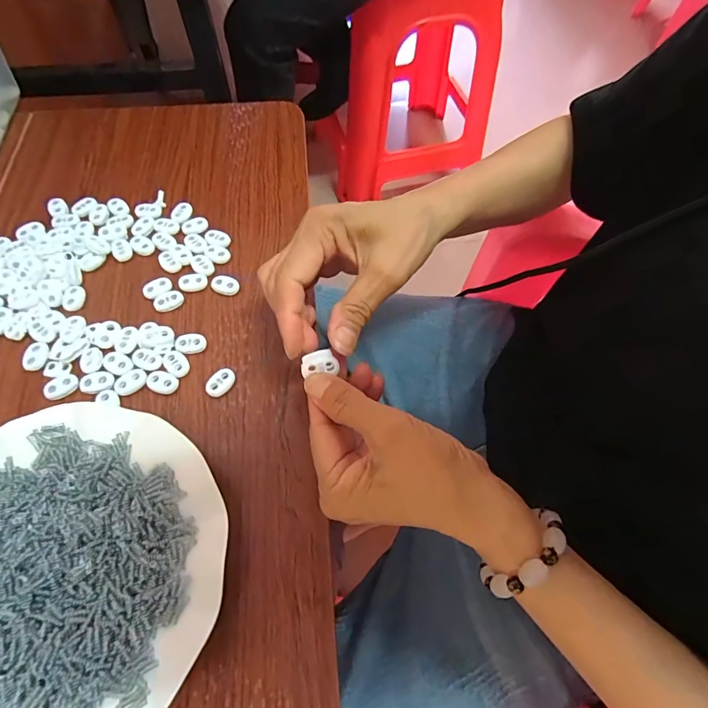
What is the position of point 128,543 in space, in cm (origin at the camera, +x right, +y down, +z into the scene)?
(-12.9, 10.9, 23.8)

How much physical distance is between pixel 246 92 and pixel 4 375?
0.70m

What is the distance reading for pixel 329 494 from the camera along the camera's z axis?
0.22 meters

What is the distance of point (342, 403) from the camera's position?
0.22m

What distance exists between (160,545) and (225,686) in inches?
3.23

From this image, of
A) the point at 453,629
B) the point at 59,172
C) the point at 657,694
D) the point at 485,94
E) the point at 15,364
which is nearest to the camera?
the point at 657,694

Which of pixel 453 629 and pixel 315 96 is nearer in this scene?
pixel 453 629

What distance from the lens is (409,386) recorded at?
448mm

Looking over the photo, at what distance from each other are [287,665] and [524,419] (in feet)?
0.96

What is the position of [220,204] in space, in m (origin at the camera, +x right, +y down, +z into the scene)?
(-0.122, -0.137, 0.381)

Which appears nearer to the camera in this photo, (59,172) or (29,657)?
(29,657)

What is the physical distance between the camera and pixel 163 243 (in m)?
0.35

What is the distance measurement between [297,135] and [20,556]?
1.364ft

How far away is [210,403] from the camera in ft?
0.97

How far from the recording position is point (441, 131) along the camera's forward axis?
135.0cm

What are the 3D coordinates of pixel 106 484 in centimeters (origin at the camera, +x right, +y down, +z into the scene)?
(-15.2, 8.0, 25.5)

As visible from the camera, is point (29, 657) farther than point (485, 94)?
No

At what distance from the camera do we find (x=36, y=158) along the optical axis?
407mm

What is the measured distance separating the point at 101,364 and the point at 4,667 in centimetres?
17.7

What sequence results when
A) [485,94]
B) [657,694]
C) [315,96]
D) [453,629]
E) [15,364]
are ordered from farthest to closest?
1. [315,96]
2. [485,94]
3. [453,629]
4. [15,364]
5. [657,694]

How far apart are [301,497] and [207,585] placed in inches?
2.74

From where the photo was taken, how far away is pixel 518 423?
41.0 cm

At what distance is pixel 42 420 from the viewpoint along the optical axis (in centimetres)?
26.6
